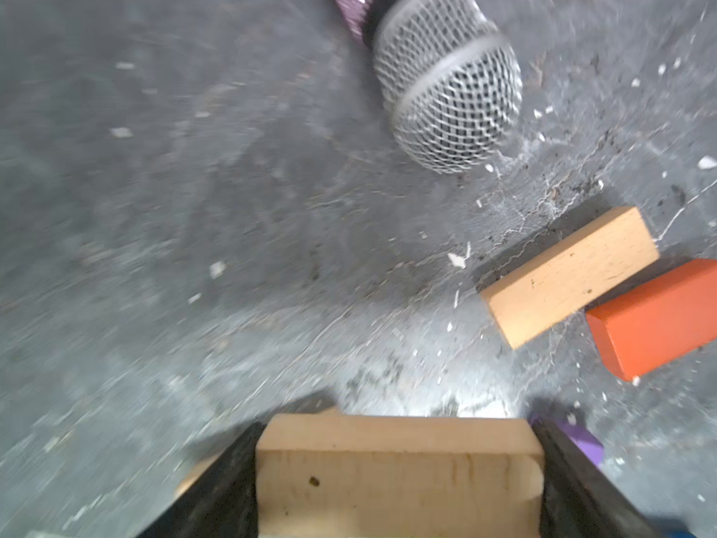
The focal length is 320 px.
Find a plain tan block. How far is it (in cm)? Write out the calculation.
Position in the image: (610, 247)
Endpoints: (496, 321), (646, 226)
Apparent span = √((646 - 496)² + (321 - 226)²) = 178 px
Actual span ≈ 7.6 cm
Depth = focal length × actual span / apparent span = 320 × 7.6 / 178 = 13.7 cm
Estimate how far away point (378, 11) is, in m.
0.11
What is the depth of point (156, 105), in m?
0.14
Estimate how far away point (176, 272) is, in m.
0.15
